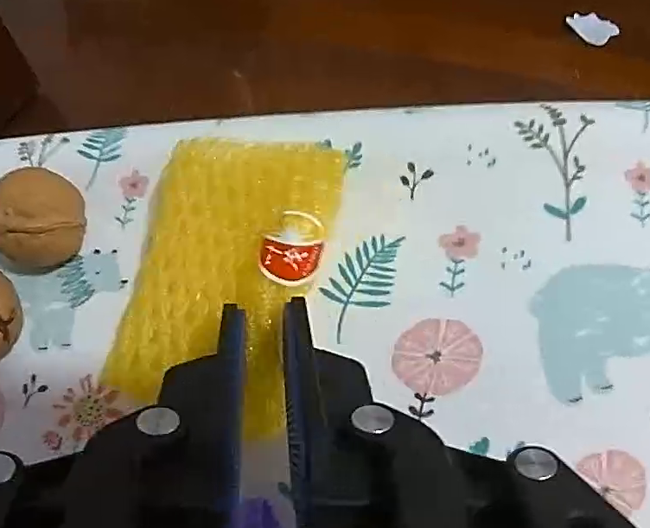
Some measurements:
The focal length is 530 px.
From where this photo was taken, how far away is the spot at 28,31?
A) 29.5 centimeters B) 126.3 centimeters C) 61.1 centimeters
B
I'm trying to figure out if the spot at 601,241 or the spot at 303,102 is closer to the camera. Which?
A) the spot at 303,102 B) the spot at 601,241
B
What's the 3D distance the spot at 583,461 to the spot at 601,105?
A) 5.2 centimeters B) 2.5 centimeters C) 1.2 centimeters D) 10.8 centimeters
D
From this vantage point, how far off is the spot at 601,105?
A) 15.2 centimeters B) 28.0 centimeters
A
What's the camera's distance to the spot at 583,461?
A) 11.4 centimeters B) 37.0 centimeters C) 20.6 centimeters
A
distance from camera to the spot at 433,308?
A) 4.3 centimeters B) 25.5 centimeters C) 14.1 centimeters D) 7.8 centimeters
C
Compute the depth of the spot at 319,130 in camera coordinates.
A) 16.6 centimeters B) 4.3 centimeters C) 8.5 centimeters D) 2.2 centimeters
A
